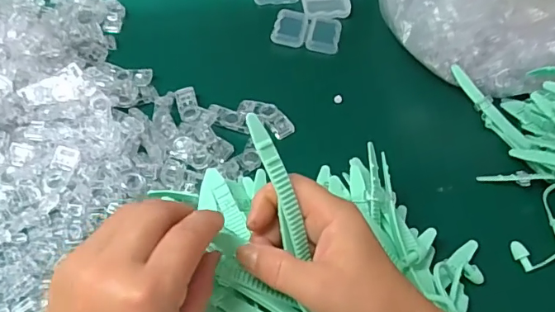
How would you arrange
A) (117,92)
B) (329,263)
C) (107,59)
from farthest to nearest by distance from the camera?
(107,59)
(117,92)
(329,263)

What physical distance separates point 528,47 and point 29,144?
465 millimetres

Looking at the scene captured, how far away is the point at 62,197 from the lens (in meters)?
0.379

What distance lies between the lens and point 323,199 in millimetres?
275

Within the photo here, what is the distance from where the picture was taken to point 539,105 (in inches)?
17.58

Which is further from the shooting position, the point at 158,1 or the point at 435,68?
the point at 158,1

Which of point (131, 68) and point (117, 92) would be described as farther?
point (131, 68)

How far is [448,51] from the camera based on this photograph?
0.459m

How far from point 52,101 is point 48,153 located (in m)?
0.054

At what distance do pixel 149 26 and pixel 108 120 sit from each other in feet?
0.601

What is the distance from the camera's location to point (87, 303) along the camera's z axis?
0.211 m

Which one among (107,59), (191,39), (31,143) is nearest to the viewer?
(31,143)

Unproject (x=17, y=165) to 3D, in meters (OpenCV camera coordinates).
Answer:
(-0.218, 0.008, 0.392)

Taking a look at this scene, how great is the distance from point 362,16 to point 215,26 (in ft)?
0.591

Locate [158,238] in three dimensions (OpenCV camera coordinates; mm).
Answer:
(-59, 41, 230)

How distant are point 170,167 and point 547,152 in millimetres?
329

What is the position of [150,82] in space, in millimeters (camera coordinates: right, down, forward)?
(-131, -75, 482)

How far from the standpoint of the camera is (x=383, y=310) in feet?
0.808

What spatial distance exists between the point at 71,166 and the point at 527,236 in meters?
0.399

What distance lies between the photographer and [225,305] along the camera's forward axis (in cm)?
28.9

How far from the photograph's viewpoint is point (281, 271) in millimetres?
255

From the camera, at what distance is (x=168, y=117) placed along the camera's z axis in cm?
44.4
